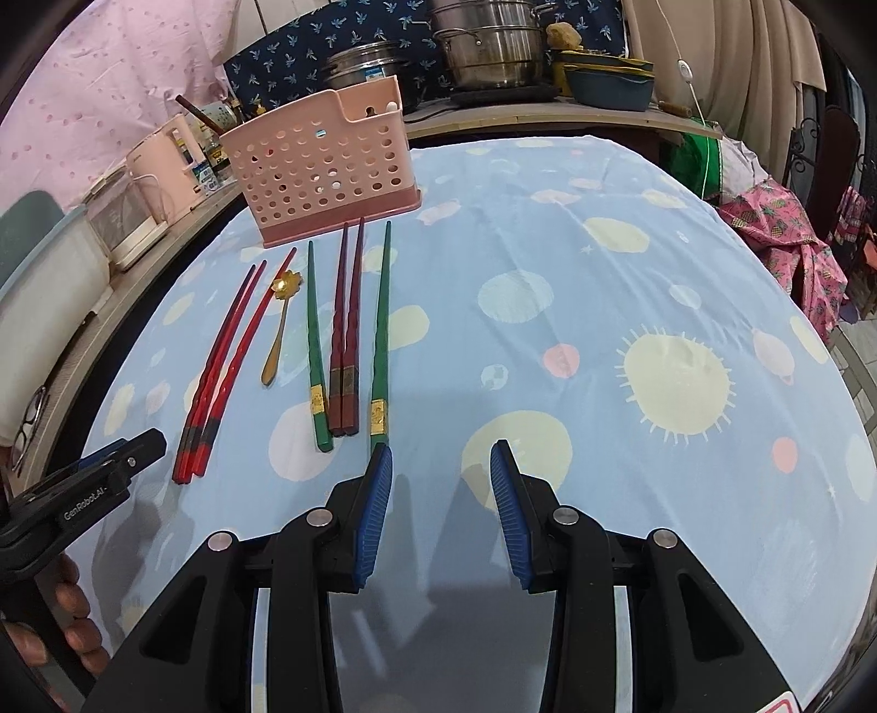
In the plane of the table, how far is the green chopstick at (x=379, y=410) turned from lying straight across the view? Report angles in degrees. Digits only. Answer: 85
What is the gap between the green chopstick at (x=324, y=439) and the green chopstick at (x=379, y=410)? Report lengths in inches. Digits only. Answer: 0.8
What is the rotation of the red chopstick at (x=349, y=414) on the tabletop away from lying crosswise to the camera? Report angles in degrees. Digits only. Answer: 82
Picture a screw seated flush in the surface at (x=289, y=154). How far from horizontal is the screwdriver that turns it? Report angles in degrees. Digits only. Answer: 2
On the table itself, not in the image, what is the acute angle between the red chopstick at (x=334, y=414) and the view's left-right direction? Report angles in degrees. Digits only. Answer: 80
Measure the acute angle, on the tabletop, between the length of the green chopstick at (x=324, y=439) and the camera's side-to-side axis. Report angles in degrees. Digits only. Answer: 72
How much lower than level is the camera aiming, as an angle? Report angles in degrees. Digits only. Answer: 48
